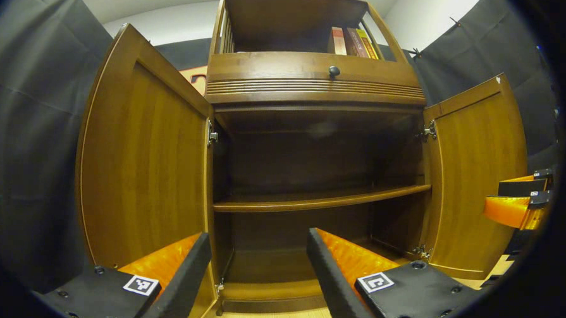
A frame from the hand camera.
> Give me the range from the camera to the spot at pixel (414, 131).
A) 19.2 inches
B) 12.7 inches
A
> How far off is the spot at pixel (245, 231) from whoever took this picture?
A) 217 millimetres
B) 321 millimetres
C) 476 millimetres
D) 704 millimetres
D
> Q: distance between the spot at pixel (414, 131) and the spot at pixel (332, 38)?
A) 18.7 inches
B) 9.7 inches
A
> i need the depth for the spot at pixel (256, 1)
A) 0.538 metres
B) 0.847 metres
A
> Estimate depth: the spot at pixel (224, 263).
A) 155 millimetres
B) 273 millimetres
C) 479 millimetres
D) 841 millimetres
C
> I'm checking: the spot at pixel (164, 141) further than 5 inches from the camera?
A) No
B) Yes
B
